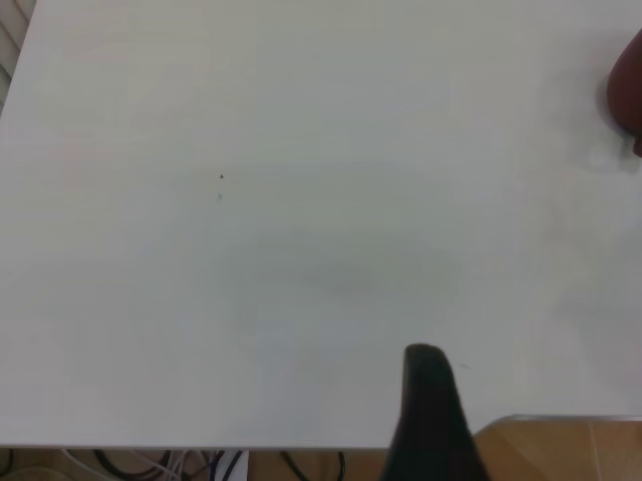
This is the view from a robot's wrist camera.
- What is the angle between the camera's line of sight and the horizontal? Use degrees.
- about 64 degrees
